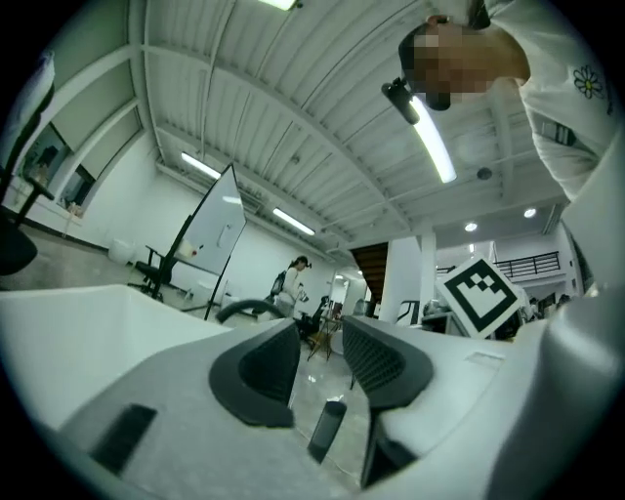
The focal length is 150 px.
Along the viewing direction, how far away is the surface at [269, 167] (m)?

I'd say 2.587 m.

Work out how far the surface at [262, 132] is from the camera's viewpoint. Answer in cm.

Depth: 191.4 cm.

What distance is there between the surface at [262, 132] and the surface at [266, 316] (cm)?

Roughly 397.7 cm.

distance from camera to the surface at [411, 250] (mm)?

I'd estimate 3116 mm.

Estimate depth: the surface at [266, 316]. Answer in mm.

About 3488 mm from the camera.

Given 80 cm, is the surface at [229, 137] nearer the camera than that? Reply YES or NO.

NO

